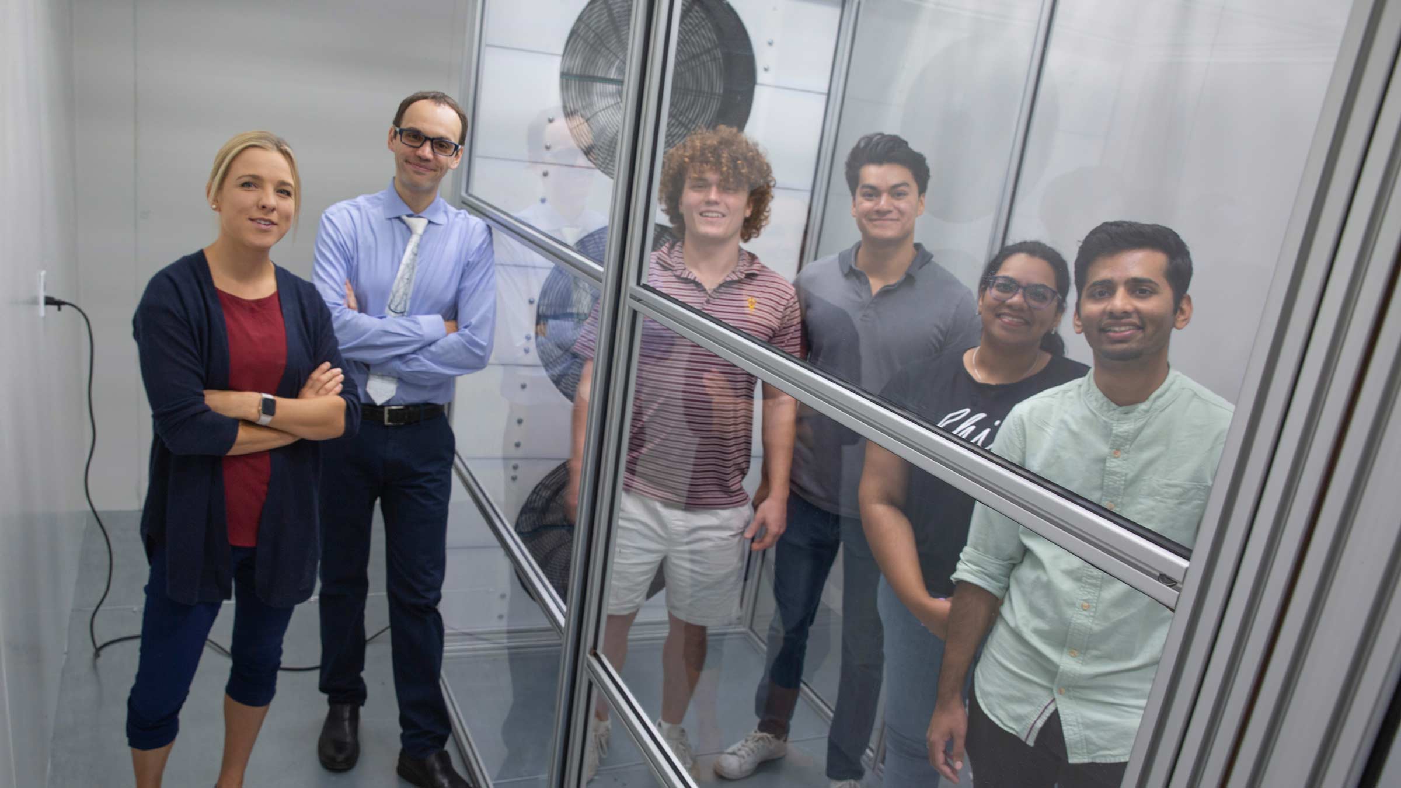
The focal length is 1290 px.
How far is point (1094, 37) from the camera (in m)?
2.883
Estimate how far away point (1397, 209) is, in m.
2.415
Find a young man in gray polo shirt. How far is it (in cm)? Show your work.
Pixel: (827, 459)
Edges: (782, 756), (900, 139)
Size in pixels = sqrt((900 - 782)^2 + (756 - 139)^2) = 628 px
Actual size: about 172.0 cm
Depth = focal length * actual size / size in pixels = 1290 * 172.0 / 628 = 353.3 cm
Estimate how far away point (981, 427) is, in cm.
311.0
